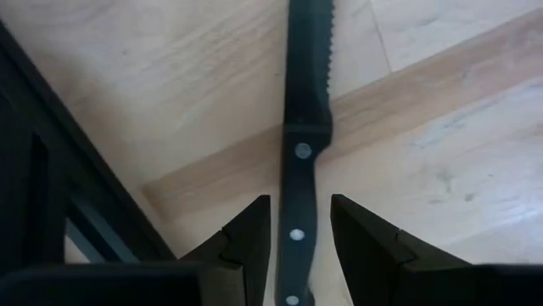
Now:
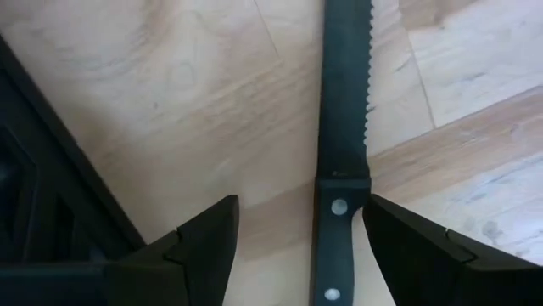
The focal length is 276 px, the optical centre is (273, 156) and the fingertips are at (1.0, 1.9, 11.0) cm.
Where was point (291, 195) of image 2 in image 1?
[256, 140]
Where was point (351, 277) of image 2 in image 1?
[313, 214]
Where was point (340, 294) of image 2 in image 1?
[305, 234]
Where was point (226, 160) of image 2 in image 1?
[194, 106]
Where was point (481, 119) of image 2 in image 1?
[434, 64]
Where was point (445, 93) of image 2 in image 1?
[400, 38]
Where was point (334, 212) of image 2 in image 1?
[298, 156]
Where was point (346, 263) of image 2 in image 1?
[310, 205]
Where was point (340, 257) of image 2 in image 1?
[305, 199]
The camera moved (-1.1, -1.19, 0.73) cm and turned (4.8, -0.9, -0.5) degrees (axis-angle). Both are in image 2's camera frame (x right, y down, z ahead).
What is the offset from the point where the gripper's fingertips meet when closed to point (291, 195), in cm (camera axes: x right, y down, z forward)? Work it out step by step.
Match in image 1: (256, 140)
Lens distortion: small
Without the rotation = (256, 140) rotated by (-4.8, 0.9, 0.5) degrees = (260, 163)
Disparity in y = 163 − 195 = -32 px
Pixels from centre = 163 − 156 = 7 px
Depth = (focal length × move down − pixels from centre × move ahead) / disparity = (276 × (-1.19) − 7 × 0.73) / (-32) = (-328.44 − 5.11) / (-32) = -333.55 / (-32) = 10.4 cm
Right of the camera = (x − centre x) × depth / focal length = (291 − 273) × 10.4 / 276 = 0.7 cm
Down from the camera = (y − centre y) × depth / focal length = (195 − 156) × 10.4 / 276 = 1.5 cm
Offset = (right, down, depth) − fingertips = (0.7, 1.5, 10.4) − (1.0, 1.9, 11.0) = (-0.3, -0.4, -0.6) cm
Between the fingers? yes
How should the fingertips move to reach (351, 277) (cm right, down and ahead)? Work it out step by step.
Match in image 1: (313, 214)
Lens distortion: small
Without the rotation = (313, 214) rotated by (-4.8, 0.9, 0.5) degrees = (318, 239)
Disparity in y = 239 − 277 = -38 px
Pixels from centre = 239 − 156 = 83 px
Depth = (focal length × move down − pixels from centre × move ahead) / disparity = (276 × (-1.19) − 83 × 0.73) / (-38) = (-328.44 − 60.59) / (-38) = -389.03 / (-38) = 10.2 cm
Right of the camera = (x − centre x) × depth / focal length = (351 − 273) × 10.2 / 276 = 2.9 cm
Down from the camera = (y − centre y) × depth / focal length = (277 − 156) × 10.2 / 276 = 4.5 cm
Offset = (right, down, depth) − fingertips = (2.9, 4.5, 10.2) − (1.0, 1.9, 11.0) = (1.9, 2.6, -0.8) cm
Between the fingers? no
